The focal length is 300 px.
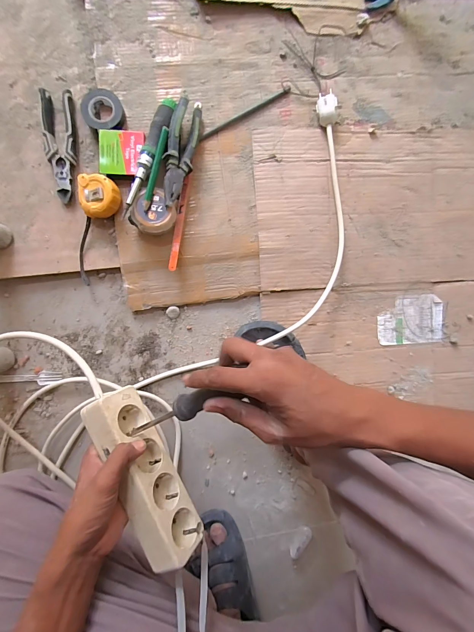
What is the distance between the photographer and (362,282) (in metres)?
0.583

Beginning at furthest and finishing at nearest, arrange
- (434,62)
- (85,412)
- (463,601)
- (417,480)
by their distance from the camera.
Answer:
(434,62), (85,412), (417,480), (463,601)

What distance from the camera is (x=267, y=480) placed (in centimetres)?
59.2

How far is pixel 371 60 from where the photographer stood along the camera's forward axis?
22.28 inches

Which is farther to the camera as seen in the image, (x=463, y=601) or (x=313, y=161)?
(x=313, y=161)

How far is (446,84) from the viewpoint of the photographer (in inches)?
23.32

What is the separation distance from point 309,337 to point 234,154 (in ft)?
1.216

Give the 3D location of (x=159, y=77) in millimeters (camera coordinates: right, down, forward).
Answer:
(-137, -424, 527)

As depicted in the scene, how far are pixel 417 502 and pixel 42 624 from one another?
0.332 metres

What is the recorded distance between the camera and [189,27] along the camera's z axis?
0.525m

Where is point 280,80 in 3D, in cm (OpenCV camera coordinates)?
(8.1, -43.1, 54.4)

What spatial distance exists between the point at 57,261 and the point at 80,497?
0.390 meters

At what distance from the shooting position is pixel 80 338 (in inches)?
21.47

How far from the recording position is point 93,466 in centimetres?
32.2

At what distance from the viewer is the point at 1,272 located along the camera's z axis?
1.659ft

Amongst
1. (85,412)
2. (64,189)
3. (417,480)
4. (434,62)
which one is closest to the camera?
(417,480)

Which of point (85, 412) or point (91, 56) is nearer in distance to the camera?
point (85, 412)

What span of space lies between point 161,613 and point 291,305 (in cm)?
46.9

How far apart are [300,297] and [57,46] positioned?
616 mm

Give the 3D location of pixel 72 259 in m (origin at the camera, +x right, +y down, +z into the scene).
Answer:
(-0.291, -0.099, 0.526)

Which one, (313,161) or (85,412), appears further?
(313,161)

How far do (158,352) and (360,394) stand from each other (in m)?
0.397

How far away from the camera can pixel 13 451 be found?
0.536 metres
